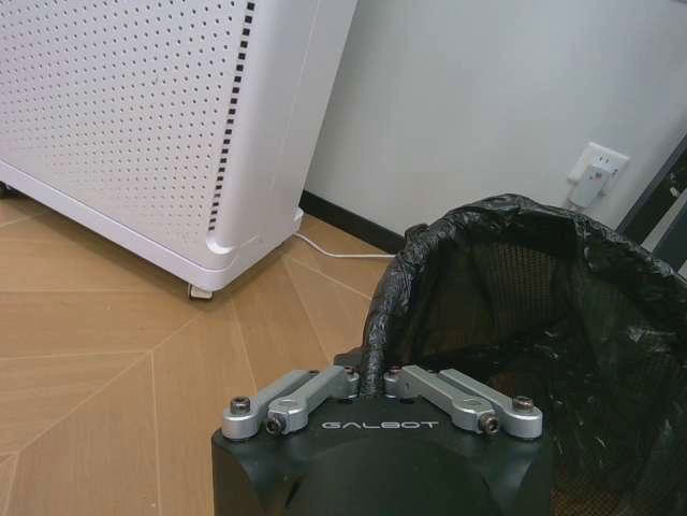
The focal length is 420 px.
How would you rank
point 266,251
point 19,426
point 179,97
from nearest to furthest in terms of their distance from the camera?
point 19,426 → point 179,97 → point 266,251

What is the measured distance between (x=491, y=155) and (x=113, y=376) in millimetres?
848

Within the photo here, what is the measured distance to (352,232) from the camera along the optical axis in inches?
45.37

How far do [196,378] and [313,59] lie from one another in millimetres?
515

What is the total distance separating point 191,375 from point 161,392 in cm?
5.1

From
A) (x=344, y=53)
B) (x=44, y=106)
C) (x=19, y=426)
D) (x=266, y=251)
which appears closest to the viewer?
(x=19, y=426)

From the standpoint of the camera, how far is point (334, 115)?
104.8cm

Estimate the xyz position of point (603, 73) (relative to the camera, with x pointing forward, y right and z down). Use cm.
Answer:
(81.1, 50.5, -37.3)

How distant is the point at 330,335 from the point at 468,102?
0.59 meters

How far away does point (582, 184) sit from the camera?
34.37 inches

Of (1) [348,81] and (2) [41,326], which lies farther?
(1) [348,81]

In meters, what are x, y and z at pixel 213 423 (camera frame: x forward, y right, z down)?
(0.576, -0.179, 0.215)

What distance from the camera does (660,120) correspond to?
808 mm

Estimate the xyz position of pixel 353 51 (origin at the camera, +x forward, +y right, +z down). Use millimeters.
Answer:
(969, 23, -494)

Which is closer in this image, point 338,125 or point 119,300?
point 119,300

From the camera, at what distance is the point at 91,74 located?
1.989 feet

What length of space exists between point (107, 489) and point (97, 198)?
45.8 centimetres

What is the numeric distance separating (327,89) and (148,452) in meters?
0.63

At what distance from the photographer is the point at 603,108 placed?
833 mm

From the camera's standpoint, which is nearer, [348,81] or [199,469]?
[199,469]

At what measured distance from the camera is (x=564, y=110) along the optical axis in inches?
33.84

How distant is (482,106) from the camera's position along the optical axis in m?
0.92

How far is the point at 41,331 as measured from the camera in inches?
23.94
